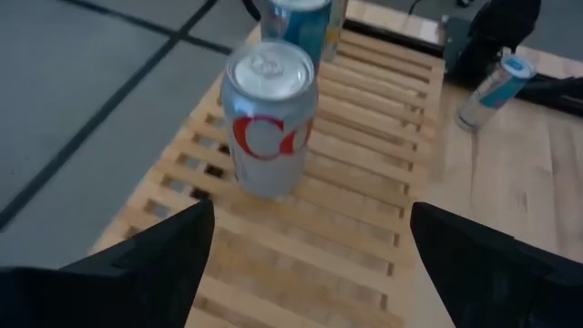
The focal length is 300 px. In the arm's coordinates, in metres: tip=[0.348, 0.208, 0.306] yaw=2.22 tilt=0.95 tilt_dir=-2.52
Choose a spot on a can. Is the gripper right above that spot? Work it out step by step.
Can: at (270, 118)
Going straight down, the gripper lands at: (301, 296)
Offset right in the picture: about -0.023 m
Offset up in the picture: about 0.078 m
Picture right, in the arm's axes = (cos(yaw), sin(yaw)) = (cos(2.22), sin(2.22)) = (-0.605, 0.797)
Picture up, in the arm's axes = (-sin(yaw), cos(yaw)) = (-0.797, -0.605)
Move = offset right * picture right + offset up * picture up = -0.023 * (-0.605, 0.797) + 0.078 * (-0.797, -0.605) = (-0.048, -0.066) m
Target = tip + move = (0.348, 0.208) + (-0.048, -0.066) = (0.300, 0.142) m
Length of the move = sqrt((-0.048)^2 + (-0.066)^2) = 0.082 m
Lined up (within 0.02 m)? 0.082 >= 0.02, so no
